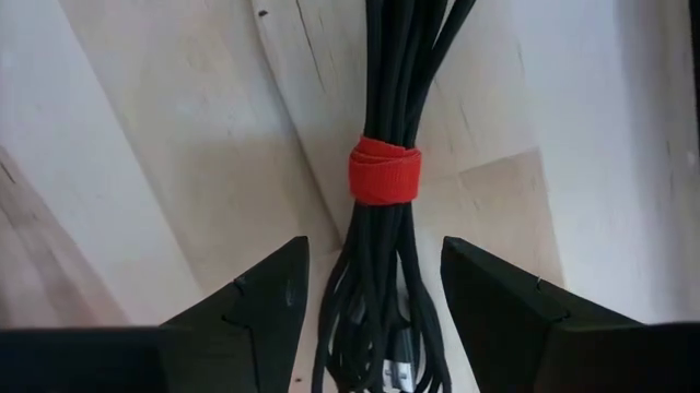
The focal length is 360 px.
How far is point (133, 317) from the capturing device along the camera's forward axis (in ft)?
0.45

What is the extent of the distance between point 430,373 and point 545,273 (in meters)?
0.06

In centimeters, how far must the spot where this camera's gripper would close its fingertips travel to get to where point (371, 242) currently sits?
0.5

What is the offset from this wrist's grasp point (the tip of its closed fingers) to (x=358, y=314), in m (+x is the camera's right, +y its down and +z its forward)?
(-0.007, 0.023, 0.013)

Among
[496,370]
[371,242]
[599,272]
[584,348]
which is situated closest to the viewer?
[584,348]

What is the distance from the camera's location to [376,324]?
0.381 ft

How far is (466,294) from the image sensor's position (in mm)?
88

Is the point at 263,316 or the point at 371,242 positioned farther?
the point at 371,242

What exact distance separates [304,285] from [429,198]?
0.183 feet

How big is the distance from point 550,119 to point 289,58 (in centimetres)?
9.0

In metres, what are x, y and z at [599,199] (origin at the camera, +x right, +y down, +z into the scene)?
(0.092, 0.002, 0.129)

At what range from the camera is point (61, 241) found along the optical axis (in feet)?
0.42

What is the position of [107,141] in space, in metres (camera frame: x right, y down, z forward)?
(-0.082, -0.018, 0.120)

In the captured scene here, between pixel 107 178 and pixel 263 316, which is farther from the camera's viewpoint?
pixel 107 178

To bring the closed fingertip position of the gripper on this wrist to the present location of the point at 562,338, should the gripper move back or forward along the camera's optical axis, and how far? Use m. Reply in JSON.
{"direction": "back", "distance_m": 0.054}

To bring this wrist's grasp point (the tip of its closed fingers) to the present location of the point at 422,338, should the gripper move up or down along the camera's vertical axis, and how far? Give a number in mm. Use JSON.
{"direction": "down", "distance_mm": 33}

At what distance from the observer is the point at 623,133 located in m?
0.12

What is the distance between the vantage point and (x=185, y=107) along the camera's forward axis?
0.12 metres

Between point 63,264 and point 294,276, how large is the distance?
0.10 metres

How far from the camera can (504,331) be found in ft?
0.23

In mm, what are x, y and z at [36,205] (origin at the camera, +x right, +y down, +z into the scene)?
(-111, 4, 125)

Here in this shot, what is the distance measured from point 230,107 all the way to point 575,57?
0.12 m

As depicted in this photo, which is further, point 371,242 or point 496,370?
point 371,242

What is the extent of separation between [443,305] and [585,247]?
0.06 metres

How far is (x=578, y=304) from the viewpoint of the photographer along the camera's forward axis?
2.54 inches

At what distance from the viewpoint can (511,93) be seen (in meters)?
0.12

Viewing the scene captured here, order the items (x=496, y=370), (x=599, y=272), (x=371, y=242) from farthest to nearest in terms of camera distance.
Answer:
(x=599, y=272), (x=371, y=242), (x=496, y=370)
